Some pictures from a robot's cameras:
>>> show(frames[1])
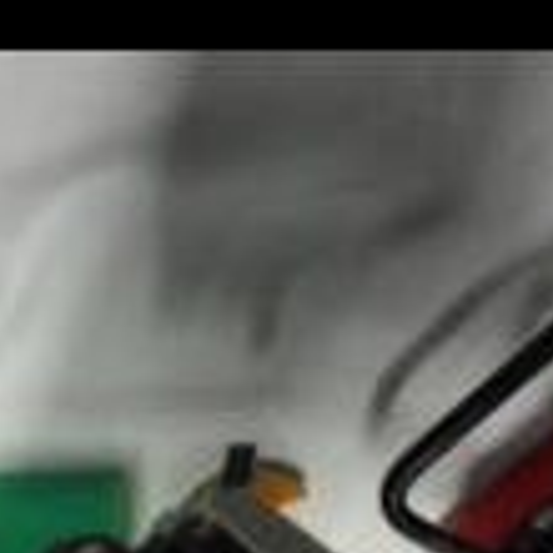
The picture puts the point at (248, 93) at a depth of 0.178m.
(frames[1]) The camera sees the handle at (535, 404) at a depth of 0.220m.
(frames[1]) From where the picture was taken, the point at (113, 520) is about 0.189m away.
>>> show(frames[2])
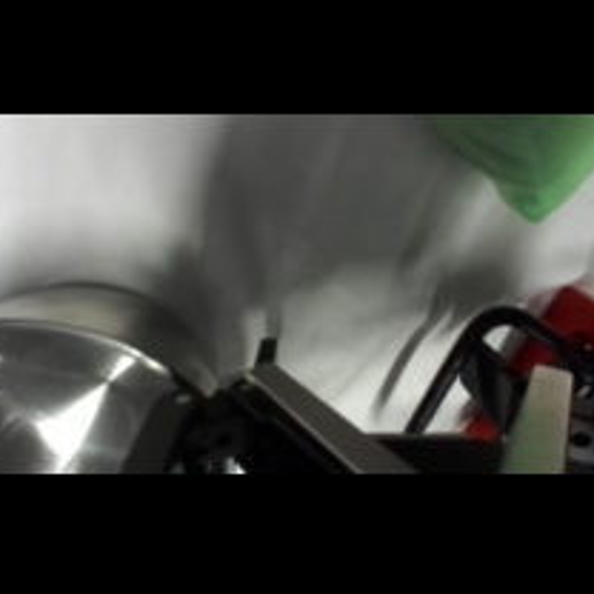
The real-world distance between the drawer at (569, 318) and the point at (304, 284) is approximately 0.133m.
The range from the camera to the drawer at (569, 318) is 0.170m.
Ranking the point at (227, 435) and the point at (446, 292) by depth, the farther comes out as the point at (446, 292).
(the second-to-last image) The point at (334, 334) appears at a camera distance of 0.202m.
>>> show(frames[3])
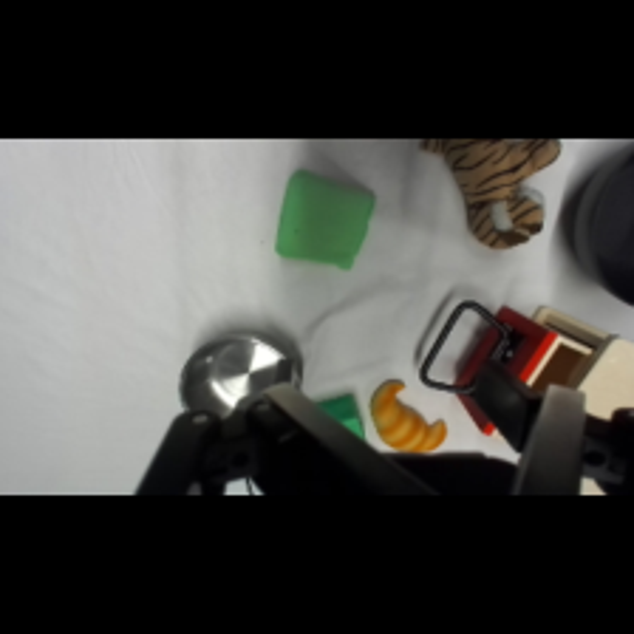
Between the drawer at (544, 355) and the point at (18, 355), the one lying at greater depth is the point at (18, 355).
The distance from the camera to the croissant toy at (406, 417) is 0.433m.
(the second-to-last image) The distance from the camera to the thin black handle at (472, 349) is 0.139m.
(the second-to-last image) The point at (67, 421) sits 0.160m from the camera.
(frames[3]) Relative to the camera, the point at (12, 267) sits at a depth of 0.384m.
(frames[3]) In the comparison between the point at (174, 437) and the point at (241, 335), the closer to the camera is the point at (174, 437).
